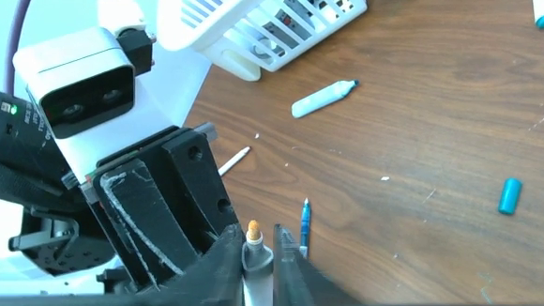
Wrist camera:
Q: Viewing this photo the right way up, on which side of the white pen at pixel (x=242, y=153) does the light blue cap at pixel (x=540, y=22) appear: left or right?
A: right
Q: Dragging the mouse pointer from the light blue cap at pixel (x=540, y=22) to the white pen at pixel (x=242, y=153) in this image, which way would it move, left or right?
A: left
